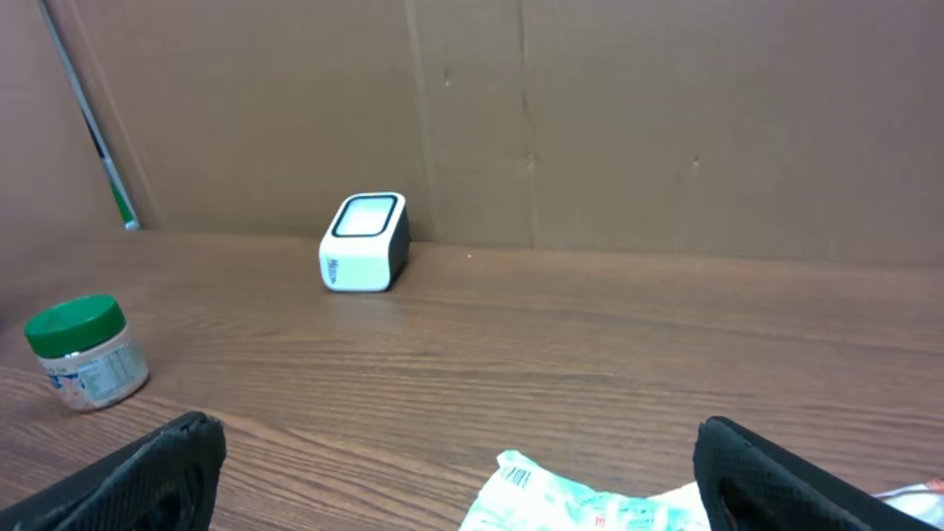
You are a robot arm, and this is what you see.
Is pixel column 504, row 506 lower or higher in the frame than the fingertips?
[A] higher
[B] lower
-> [B] lower
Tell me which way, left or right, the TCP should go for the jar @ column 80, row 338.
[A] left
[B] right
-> [A] left
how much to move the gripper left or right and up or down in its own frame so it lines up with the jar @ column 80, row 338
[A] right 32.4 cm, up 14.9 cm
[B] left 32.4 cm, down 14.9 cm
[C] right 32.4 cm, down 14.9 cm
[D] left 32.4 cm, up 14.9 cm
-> [B] left 32.4 cm, down 14.9 cm
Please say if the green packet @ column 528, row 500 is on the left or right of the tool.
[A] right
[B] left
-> [A] right
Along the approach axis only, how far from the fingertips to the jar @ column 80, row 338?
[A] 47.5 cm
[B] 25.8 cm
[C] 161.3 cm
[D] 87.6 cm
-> [B] 25.8 cm
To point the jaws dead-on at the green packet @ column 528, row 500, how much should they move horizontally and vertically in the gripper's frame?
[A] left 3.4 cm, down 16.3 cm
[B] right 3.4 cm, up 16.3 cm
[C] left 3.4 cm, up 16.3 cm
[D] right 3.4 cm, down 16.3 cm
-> [D] right 3.4 cm, down 16.3 cm
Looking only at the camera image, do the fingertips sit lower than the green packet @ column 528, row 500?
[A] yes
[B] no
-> [B] no
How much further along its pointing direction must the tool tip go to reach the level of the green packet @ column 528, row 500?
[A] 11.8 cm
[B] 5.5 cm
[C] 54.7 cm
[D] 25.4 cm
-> [A] 11.8 cm
